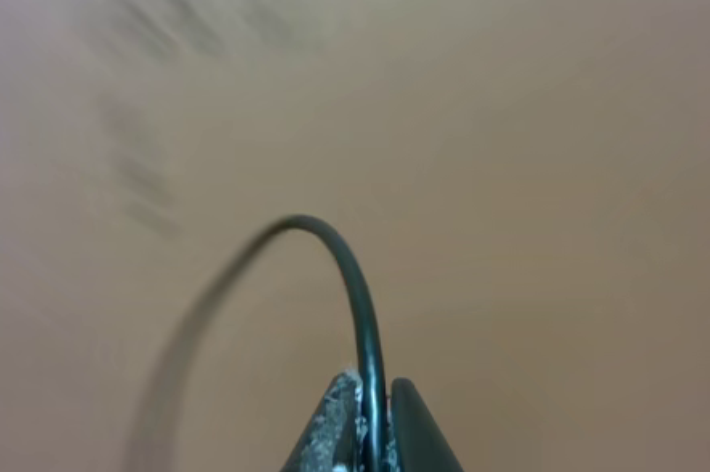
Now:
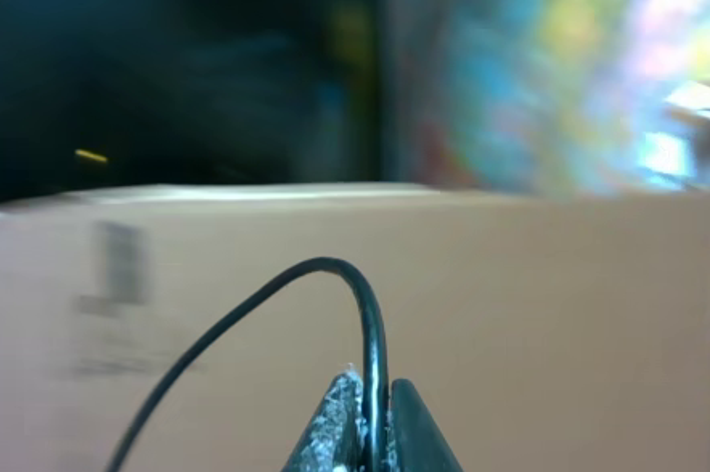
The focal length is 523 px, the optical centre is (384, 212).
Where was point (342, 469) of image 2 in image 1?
on the gripper
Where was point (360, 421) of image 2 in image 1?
on the gripper
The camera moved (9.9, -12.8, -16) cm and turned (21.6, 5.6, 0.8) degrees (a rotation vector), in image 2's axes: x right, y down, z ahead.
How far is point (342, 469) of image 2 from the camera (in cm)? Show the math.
Same point in image 1: it moves with the camera, so can't triangulate
Estimated depth ≈ 6.2 cm
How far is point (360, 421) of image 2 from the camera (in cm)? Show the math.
Same point in image 1: it moves with the camera, so can't triangulate
Estimated depth ≈ 7.5 cm
